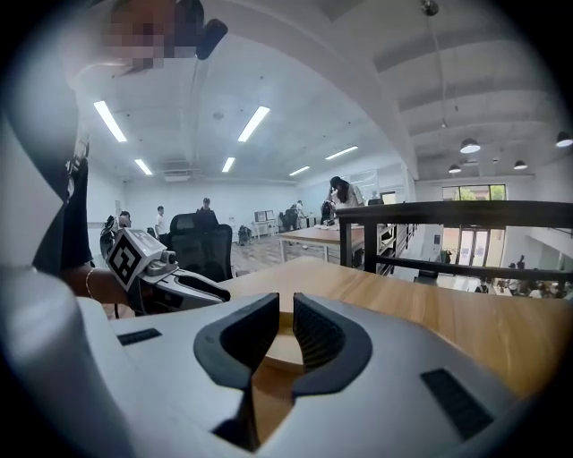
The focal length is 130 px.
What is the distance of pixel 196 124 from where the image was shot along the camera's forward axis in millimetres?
2607

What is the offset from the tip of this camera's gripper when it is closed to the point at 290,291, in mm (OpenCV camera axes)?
(28, 168, 335)

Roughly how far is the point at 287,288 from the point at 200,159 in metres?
5.821

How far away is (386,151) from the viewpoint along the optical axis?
3.740 m

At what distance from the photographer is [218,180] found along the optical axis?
17.794ft

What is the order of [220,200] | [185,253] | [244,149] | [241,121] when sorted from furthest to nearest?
[220,200] → [244,149] → [241,121] → [185,253]

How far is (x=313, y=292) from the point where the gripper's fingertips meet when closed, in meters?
0.366

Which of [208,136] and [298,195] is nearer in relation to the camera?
[208,136]

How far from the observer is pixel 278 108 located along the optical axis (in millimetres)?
2776

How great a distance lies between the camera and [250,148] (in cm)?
453.1

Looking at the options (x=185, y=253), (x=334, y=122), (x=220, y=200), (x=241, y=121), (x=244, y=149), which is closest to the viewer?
(x=185, y=253)

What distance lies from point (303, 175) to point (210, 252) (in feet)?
21.030

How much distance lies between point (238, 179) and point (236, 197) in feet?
2.890

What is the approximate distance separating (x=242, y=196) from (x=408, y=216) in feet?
20.241

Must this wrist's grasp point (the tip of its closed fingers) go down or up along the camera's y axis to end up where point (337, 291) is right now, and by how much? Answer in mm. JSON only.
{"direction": "down", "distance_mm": 156}

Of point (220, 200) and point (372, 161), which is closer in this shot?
point (372, 161)

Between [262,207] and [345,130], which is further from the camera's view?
[262,207]

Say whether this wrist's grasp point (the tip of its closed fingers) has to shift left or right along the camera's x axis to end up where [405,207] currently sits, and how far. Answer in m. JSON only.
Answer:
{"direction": "right", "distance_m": 0.469}

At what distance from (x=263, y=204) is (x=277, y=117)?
12.706 feet

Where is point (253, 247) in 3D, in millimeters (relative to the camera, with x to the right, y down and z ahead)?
(-1096, 711, 4725)

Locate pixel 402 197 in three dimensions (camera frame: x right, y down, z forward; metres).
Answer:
(4.194, -1.077, 3.860)

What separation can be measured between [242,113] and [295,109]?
1385mm

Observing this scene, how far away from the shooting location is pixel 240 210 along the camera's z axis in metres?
5.830

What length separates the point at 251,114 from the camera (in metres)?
2.863

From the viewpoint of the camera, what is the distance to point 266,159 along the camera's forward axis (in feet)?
18.245

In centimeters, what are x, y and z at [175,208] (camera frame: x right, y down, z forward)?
(-431.4, -74.0, 451.1)

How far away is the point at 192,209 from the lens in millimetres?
4866
